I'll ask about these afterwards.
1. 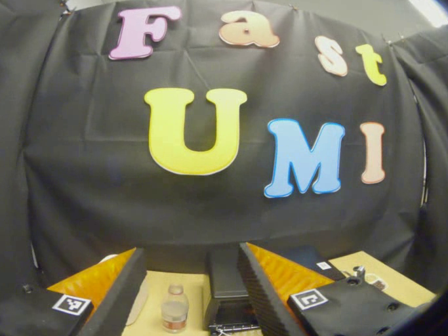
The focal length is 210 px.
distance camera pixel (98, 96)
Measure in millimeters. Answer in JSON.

{"estimate_mm": 619}

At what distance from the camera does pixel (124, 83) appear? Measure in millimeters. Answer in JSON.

{"estimate_mm": 638}

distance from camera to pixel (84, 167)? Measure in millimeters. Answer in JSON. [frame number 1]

{"estimate_mm": 612}

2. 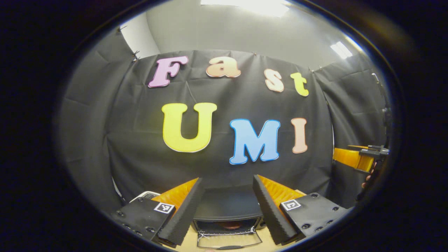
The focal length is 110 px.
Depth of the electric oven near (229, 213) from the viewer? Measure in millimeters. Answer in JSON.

{"estimate_mm": 337}

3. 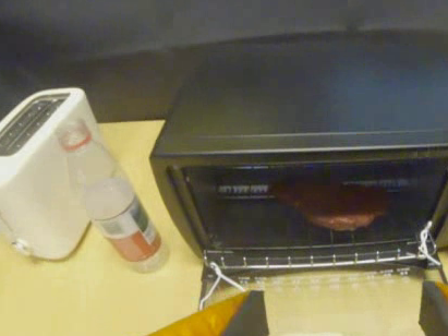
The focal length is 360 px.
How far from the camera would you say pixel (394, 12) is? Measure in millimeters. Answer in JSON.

{"estimate_mm": 481}

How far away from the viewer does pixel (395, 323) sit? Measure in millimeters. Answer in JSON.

{"estimate_mm": 303}

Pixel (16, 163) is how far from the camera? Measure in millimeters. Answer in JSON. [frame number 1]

{"estimate_mm": 456}

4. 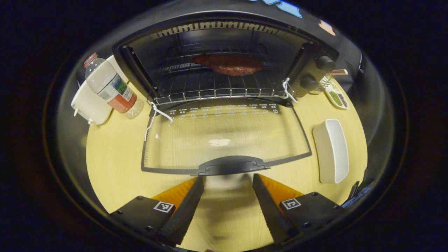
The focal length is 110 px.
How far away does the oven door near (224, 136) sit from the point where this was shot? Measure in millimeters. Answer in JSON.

{"estimate_mm": 191}

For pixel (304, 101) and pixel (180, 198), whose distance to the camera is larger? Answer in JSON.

{"estimate": "pixel (304, 101)"}

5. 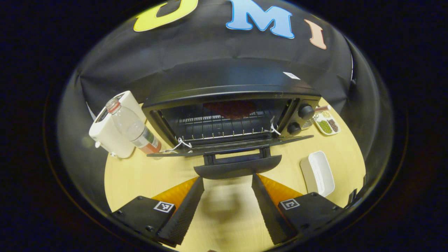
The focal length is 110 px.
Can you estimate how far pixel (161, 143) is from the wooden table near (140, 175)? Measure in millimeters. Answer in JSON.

{"estimate_mm": 133}

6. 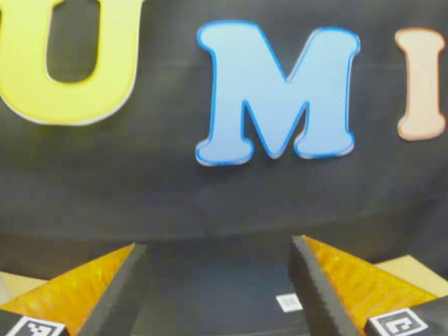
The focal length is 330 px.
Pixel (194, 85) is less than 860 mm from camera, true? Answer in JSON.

{"estimate": true}

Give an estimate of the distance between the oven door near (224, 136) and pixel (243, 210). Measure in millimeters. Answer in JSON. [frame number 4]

{"estimate_mm": 152}

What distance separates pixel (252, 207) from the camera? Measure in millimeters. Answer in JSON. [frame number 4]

{"estimate_mm": 140}

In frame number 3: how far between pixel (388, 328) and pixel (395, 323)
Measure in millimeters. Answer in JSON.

{"estimate_mm": 10}

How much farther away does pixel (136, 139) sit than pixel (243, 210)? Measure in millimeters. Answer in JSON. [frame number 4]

{"estimate_mm": 48}

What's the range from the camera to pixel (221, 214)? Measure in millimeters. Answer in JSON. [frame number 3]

{"estimate_mm": 377}

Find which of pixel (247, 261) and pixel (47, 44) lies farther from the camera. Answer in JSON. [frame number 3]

{"estimate": "pixel (47, 44)"}

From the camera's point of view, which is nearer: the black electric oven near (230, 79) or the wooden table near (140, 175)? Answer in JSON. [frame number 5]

{"estimate": "black electric oven"}

